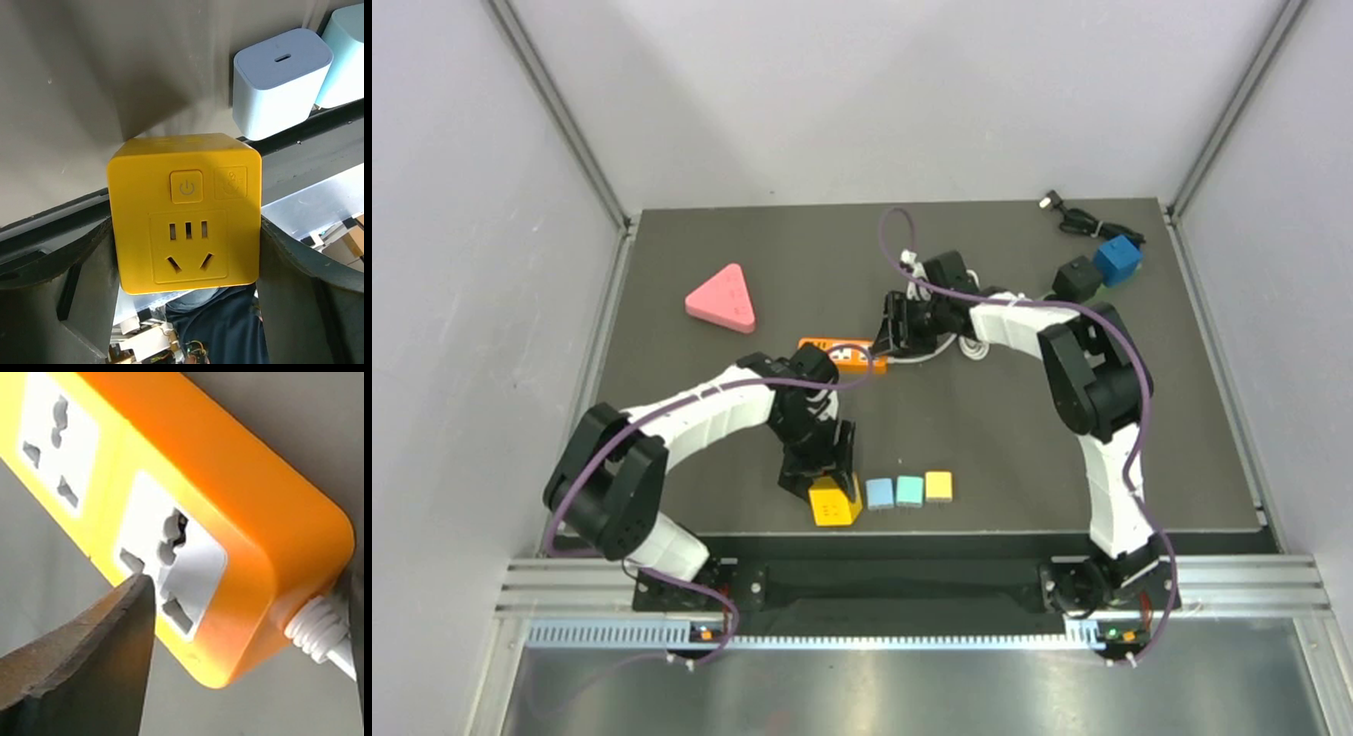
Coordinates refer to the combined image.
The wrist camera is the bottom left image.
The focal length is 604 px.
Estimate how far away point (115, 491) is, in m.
0.150
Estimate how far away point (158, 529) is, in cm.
14.1
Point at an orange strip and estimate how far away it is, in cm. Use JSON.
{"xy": [137, 476], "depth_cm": 14.3}
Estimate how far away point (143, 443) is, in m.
0.139
